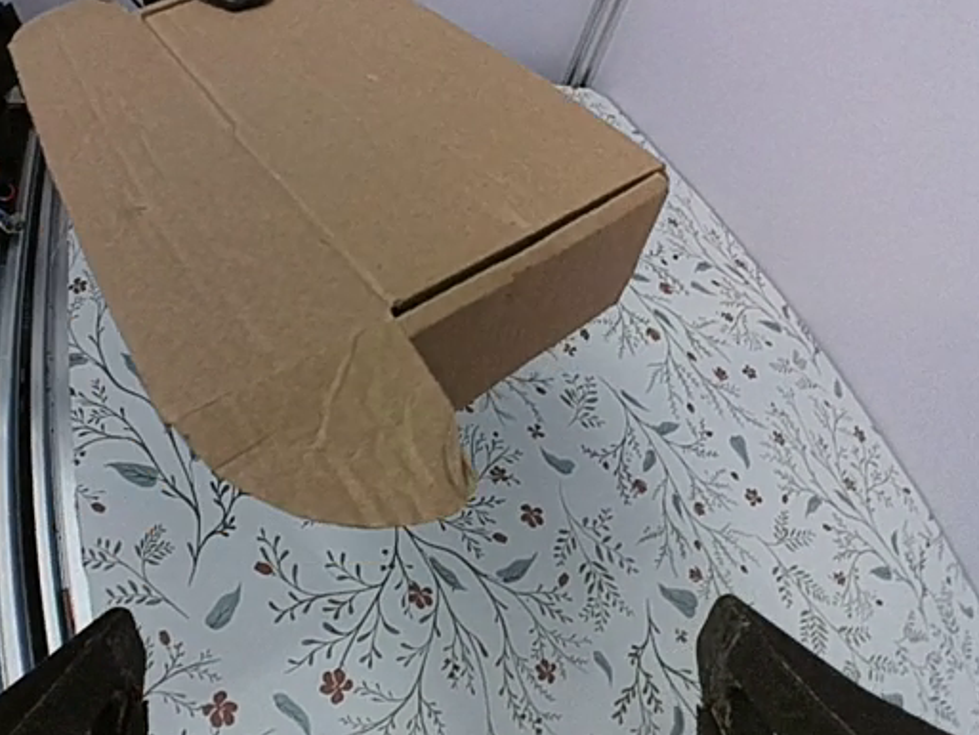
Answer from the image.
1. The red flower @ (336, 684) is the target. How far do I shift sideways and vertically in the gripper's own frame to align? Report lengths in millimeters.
left: 41 mm, down: 223 mm
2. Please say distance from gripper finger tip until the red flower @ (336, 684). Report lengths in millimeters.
approximately 264 mm
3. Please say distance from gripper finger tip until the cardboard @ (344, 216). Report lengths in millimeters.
approximately 93 mm
